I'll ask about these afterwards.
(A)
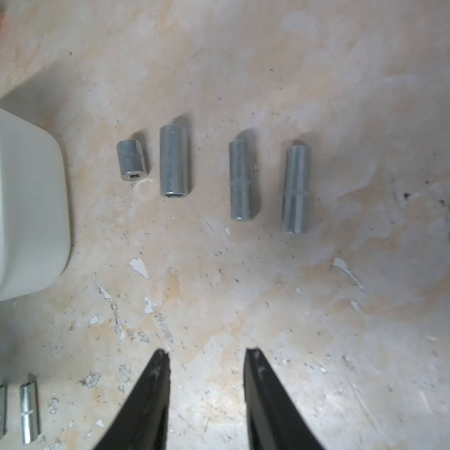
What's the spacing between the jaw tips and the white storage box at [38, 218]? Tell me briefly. 168 mm, roughly.
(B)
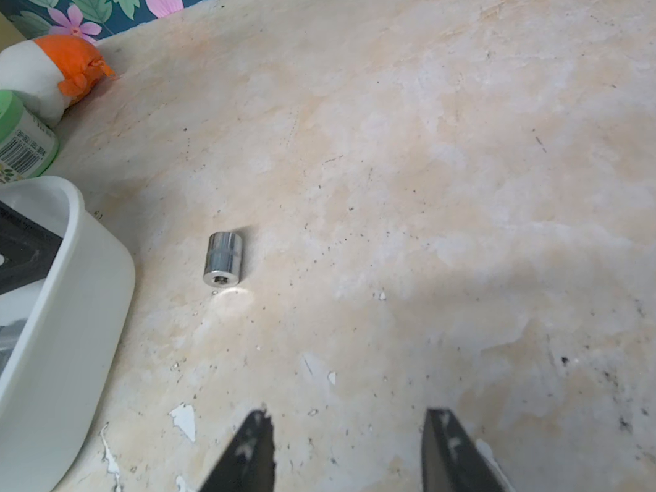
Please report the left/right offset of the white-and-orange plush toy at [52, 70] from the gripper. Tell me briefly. It comes to 260 mm left.
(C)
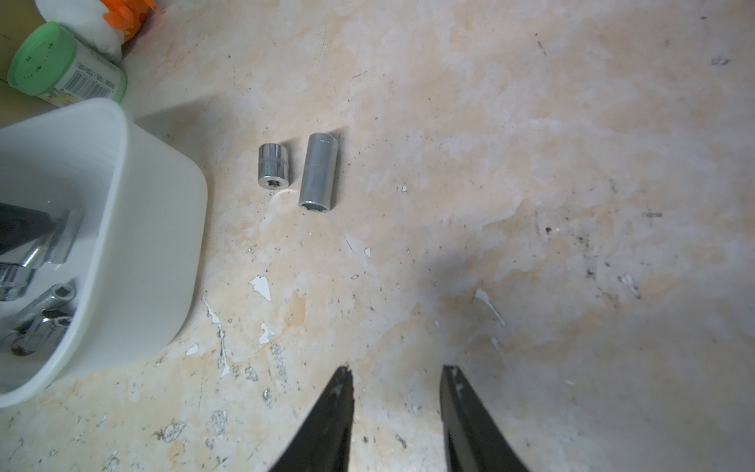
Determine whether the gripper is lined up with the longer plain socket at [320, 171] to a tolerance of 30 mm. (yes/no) no
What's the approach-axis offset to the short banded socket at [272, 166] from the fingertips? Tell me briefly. Around 116 mm forward.
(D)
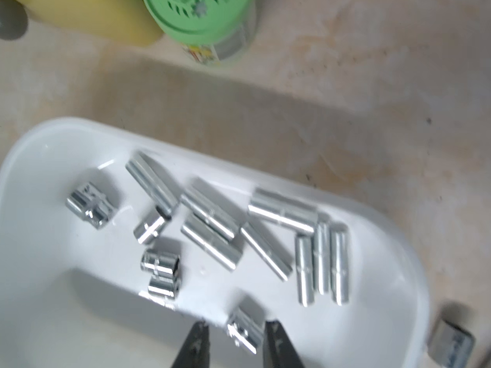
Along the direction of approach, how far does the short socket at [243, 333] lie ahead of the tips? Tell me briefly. 71 mm forward.
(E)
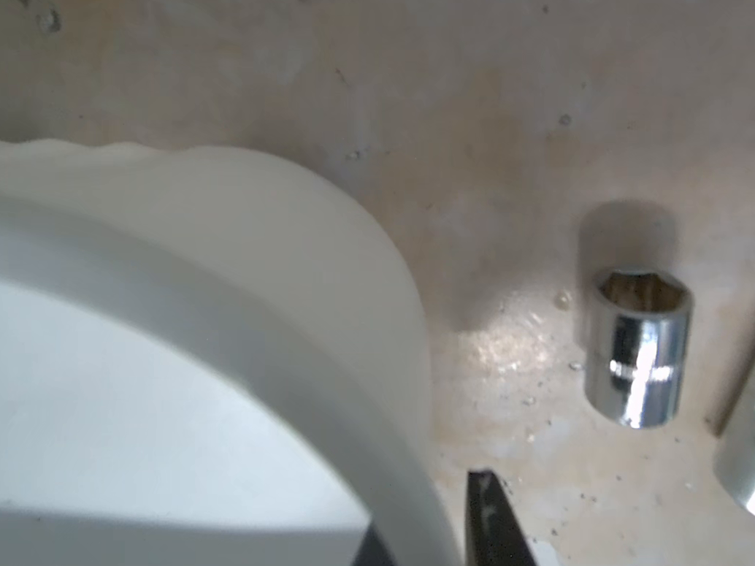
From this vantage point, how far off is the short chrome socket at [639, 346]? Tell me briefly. Roughly 94 mm from the viewpoint.
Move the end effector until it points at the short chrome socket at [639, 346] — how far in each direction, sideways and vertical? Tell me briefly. Needs 41 mm right and 26 mm up to point at the short chrome socket at [639, 346].
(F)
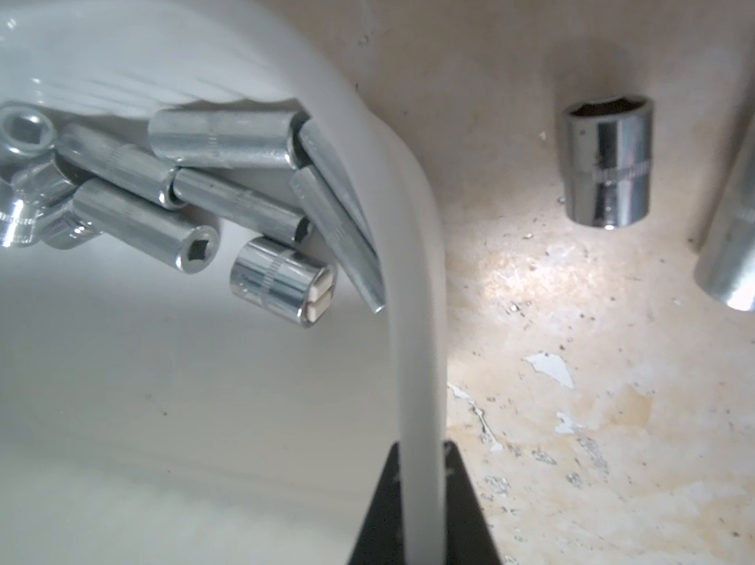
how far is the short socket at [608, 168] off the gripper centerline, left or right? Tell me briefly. From here, 45 mm right.
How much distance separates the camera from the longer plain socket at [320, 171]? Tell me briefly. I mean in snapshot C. The depth is 168 mm.
